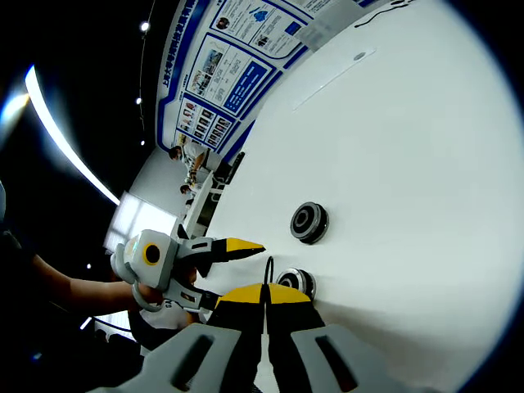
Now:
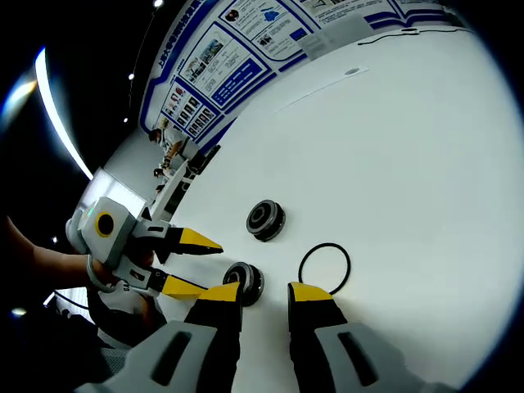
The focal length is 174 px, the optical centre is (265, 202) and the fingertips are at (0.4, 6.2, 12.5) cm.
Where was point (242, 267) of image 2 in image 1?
[293, 273]
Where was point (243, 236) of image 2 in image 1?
[288, 240]
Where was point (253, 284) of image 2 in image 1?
[306, 288]
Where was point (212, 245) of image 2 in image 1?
[255, 246]
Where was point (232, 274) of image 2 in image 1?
[284, 281]
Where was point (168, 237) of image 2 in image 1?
[213, 249]
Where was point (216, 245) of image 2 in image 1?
[259, 245]
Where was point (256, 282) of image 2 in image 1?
[309, 285]
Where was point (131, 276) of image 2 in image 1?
[182, 298]
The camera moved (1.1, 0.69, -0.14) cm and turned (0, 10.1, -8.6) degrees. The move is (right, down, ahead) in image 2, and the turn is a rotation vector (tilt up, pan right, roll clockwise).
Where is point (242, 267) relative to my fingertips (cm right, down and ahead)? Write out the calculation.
Match in image 1: (293, 273)
Lens distortion: too large to triangulate
Estimated depth ≈ 15.3 cm
Right of the camera ≈ -2.1 cm
Down from the camera ≈ 6.1 cm
Offset = (right, down, depth) − fingertips = (-2.1, 6.1, 15.3) − (0.4, 6.2, 12.5) = (-2.5, -0.1, 2.8) cm
Between the fingers? no
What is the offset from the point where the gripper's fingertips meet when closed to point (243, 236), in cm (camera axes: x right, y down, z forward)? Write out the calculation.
Match in image 1: (288, 240)
Lens distortion: small
Corrected for the turn = (288, 240) rotated by (0, -10.1, 8.6) degrees = (251, 241)
Shift in x = 251 − 243 = 8 px, too small to triangulate
Estimated depth ≈ 21.3 cm
Right of the camera = (x − centre x) × depth / focal length = (243 − 265) × 21.3 / 174 = -2.7 cm
Down from the camera = (y − centre y) × depth / focal length = (236 − 202) × 21.3 / 174 = 4.2 cm
Offset = (right, down, depth) − fingertips = (-2.7, 4.2, 21.3) − (0.4, 6.2, 12.5) = (-3.1, -2.0, 8.8) cm
Between the fingers? no
